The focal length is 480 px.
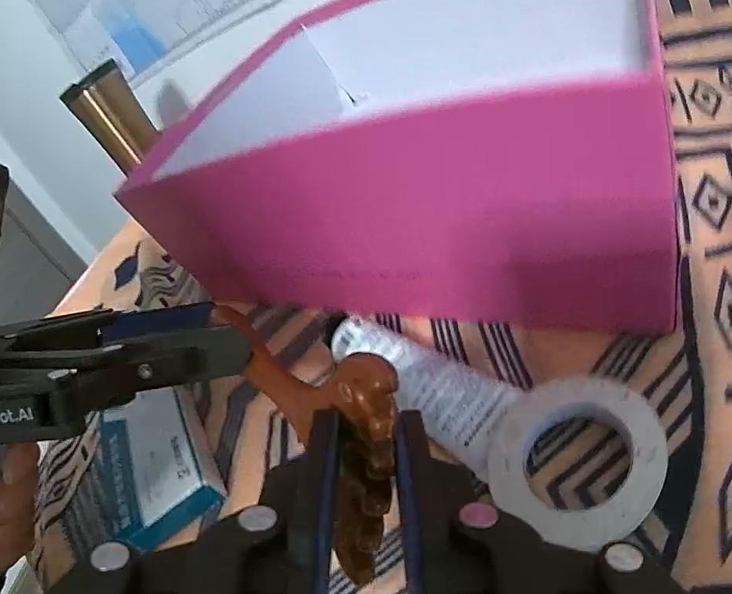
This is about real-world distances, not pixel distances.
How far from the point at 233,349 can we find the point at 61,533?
20.3 cm

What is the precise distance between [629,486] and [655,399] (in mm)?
37

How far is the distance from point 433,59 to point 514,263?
268 millimetres

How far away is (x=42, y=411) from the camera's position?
11.5 cm

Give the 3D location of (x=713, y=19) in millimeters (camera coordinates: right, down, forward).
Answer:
(237, -190, 221)

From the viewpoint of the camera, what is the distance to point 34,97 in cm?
82.0

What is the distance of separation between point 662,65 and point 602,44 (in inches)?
9.87

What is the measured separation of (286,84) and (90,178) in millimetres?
880

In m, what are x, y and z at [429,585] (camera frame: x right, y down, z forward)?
(0.010, 0.047, 0.067)

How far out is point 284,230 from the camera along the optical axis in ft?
0.696

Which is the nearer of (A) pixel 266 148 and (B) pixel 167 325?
(A) pixel 266 148

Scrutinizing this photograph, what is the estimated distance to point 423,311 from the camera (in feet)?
0.722

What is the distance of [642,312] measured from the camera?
6.00 inches

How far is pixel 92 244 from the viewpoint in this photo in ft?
4.462

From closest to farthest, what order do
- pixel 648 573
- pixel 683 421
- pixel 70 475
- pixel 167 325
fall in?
1. pixel 648 573
2. pixel 683 421
3. pixel 167 325
4. pixel 70 475

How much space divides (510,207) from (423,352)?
70mm

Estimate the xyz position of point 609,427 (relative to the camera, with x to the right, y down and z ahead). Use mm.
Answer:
(83, 44, 144)

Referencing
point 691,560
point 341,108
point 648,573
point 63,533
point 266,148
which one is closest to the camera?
point 648,573

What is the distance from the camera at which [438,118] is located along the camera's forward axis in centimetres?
12.8

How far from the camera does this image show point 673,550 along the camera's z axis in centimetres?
10.5

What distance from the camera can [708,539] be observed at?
0.330 feet

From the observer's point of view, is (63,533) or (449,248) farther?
(63,533)

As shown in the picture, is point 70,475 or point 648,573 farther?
point 70,475
